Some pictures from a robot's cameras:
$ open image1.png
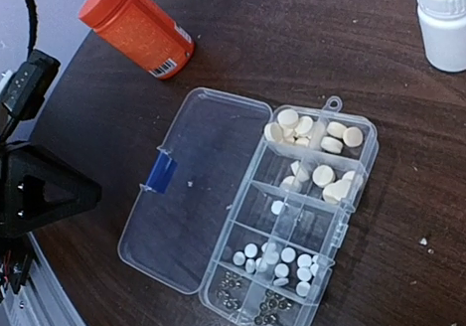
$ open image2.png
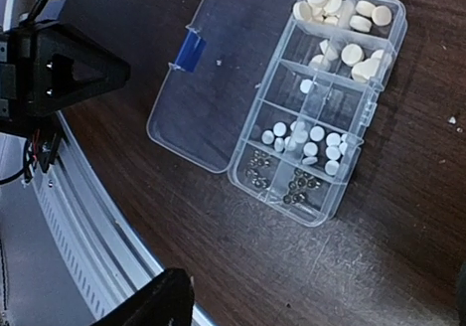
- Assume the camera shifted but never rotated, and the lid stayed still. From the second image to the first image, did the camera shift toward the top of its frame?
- yes
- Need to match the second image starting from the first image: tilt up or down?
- down
